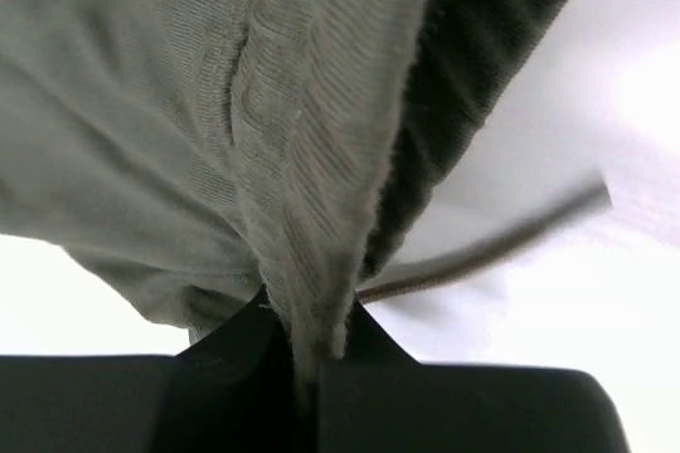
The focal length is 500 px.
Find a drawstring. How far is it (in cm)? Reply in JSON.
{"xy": [482, 254], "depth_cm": 16.6}
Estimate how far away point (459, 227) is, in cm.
16.5
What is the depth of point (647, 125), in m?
0.136
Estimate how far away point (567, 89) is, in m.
0.140
